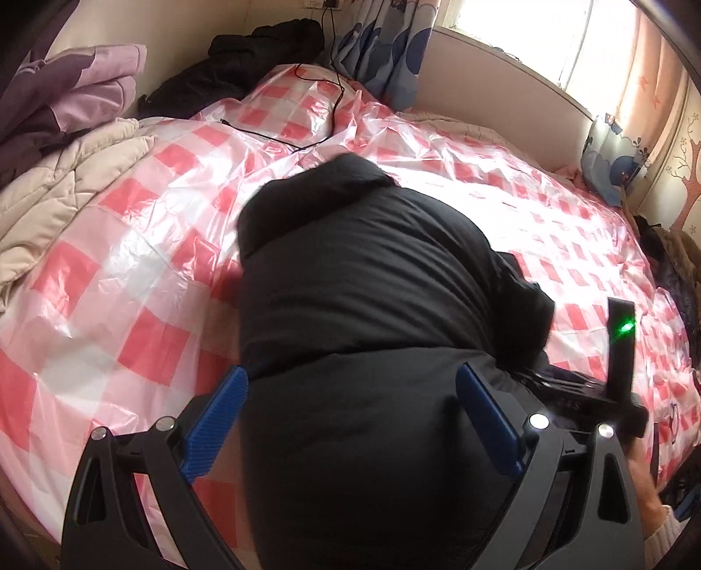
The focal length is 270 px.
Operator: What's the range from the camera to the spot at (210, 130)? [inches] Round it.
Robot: 14 inches
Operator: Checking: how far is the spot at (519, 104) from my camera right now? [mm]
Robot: 763 millimetres
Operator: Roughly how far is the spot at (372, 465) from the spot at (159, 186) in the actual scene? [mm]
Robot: 332 millimetres
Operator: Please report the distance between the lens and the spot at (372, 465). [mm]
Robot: 89 millimetres
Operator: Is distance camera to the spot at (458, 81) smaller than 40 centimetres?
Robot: no
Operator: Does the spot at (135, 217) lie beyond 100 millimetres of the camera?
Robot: yes
